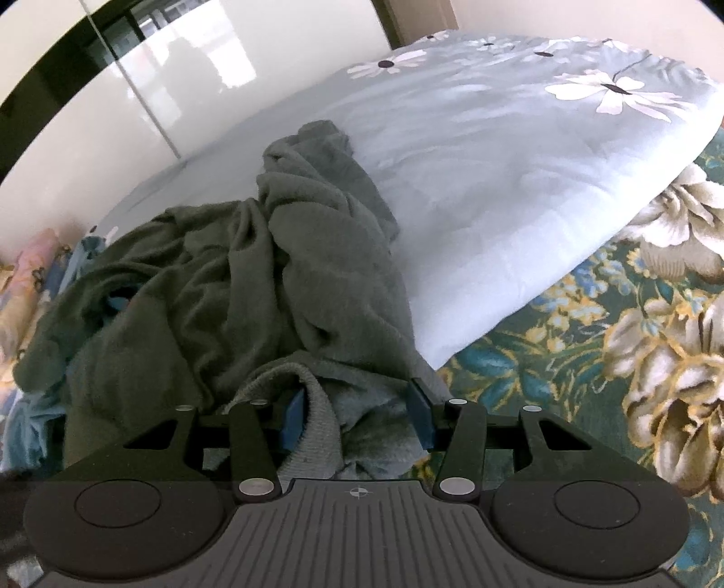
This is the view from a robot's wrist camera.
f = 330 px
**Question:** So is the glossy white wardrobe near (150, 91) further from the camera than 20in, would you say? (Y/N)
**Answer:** Y

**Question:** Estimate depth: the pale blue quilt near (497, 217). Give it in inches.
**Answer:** That's 9.0in.

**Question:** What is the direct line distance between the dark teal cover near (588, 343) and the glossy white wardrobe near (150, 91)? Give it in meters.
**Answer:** Looks like 1.549m.

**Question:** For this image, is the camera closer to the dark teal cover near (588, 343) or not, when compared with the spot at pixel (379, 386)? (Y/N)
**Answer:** N

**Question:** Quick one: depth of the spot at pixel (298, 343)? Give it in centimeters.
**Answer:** I'd estimate 17.0cm.

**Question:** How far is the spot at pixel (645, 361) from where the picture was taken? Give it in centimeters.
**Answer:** Roughly 17.2cm.

